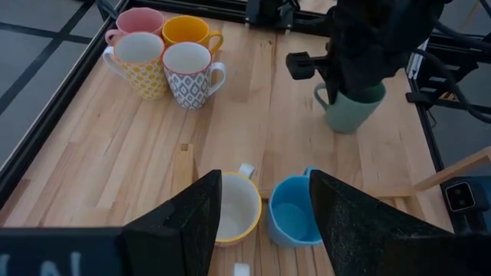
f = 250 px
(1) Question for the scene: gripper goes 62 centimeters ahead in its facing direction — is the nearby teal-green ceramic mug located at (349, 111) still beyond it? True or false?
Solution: false
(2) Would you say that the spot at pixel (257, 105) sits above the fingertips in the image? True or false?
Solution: true
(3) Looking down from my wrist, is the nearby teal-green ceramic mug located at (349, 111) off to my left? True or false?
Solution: false
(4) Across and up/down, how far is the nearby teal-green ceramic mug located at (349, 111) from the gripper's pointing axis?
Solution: right by 17.1 centimeters, down by 4.7 centimeters
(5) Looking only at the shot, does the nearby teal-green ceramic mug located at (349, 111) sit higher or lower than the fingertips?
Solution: higher
